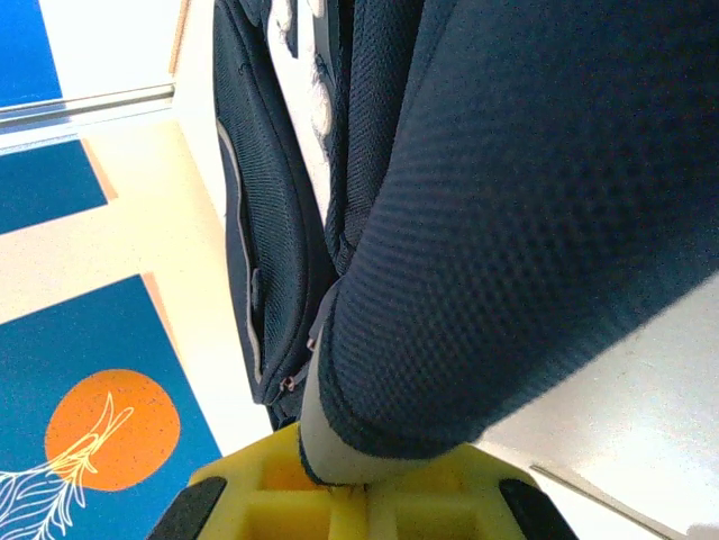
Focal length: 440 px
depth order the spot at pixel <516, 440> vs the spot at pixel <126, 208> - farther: The spot at pixel <126, 208>
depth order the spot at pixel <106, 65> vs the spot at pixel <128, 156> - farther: The spot at pixel <128, 156>
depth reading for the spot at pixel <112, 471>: 58.9 centimetres
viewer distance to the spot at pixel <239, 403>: 67.5 centimetres
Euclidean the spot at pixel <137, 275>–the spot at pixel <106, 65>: 27.6 centimetres
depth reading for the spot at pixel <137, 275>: 63.2 centimetres
